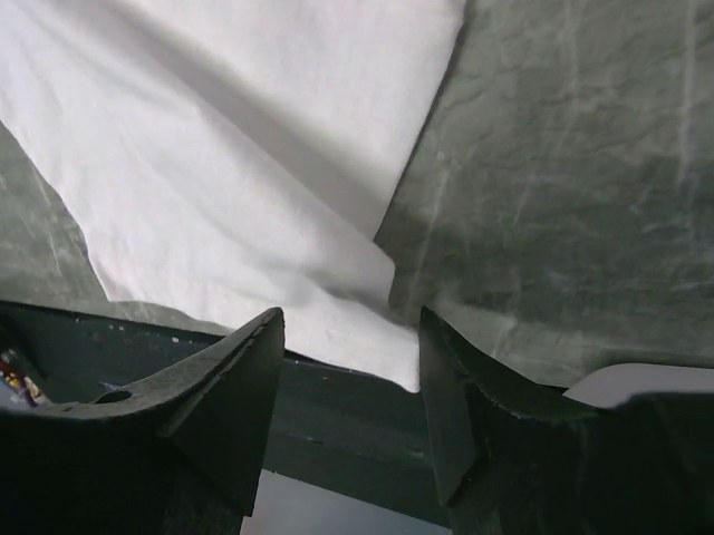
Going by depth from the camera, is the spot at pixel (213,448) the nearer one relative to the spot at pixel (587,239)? Yes
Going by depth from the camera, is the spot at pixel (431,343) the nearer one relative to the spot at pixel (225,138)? Yes
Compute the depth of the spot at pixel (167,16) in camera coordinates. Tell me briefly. Close to 14.1 cm.
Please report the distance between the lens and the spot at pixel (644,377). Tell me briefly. Maybe 14.1 cm.
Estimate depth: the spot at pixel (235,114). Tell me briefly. Looks like 15.2 cm.
